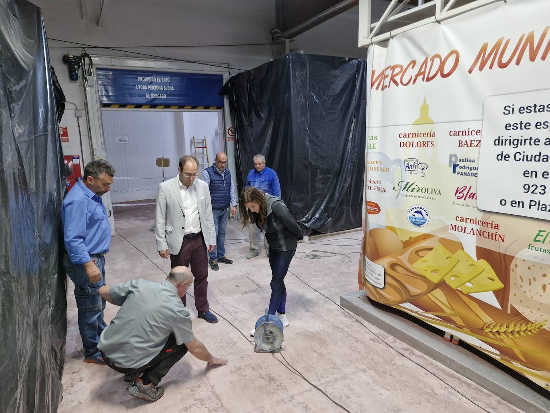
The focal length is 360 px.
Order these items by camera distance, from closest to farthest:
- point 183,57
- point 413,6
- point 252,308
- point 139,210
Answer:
point 252,308, point 413,6, point 183,57, point 139,210

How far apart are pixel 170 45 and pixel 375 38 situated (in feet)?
16.8

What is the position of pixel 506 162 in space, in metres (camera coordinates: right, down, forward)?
(1.51, -0.29, 2.35)

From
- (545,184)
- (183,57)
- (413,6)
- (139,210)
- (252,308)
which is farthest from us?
(139,210)

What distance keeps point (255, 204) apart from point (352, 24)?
7237 millimetres

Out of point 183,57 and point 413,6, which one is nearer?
point 413,6

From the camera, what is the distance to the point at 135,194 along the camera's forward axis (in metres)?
11.1

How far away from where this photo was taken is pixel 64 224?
2.53m

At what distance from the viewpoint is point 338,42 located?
8.55 metres

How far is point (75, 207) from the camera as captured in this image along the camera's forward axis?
2.51m

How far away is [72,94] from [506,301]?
6.97m

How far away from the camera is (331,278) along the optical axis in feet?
14.7

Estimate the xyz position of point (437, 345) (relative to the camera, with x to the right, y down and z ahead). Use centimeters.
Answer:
(129, 110, 287)

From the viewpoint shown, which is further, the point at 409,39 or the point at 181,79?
the point at 181,79

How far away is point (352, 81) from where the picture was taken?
19.9ft

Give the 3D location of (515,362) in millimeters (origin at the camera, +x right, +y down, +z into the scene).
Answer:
(1611, 1046, 2416)

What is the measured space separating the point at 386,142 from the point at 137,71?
5.52 m

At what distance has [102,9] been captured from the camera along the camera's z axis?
586 cm

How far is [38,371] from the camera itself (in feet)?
5.84

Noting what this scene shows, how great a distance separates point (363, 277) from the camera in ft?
12.0

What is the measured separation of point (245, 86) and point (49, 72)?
14.4ft

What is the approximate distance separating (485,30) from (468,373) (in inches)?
93.3

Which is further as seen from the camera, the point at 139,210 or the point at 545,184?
the point at 139,210
